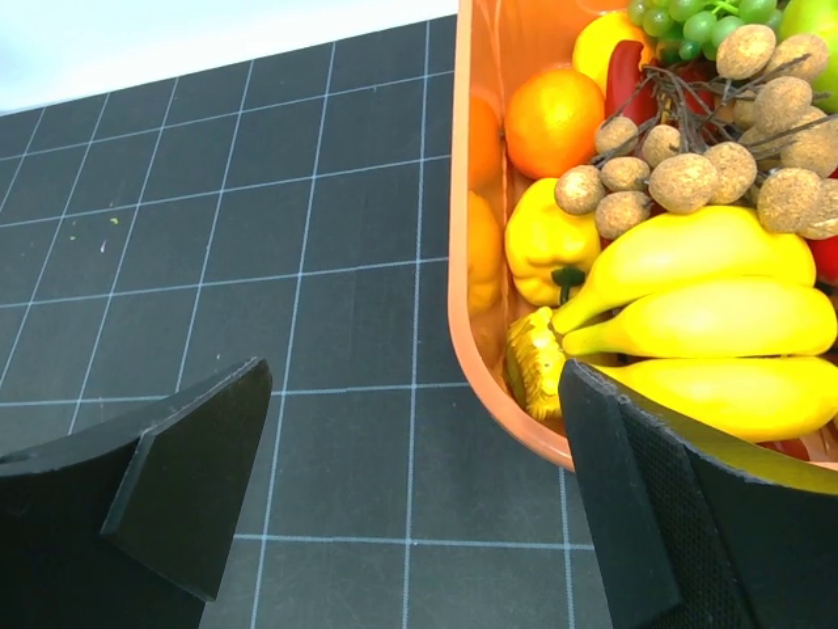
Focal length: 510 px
> Give the horizontal offset in the image from the fingertips to the orange tub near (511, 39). Tell me briefly.
Roughly 7.0 centimetres to the right.
> Robot, how far forward along the gripper's pointing direction is the orange tub from your fingertips? Answer in a sentence.
It's 32.6 centimetres.
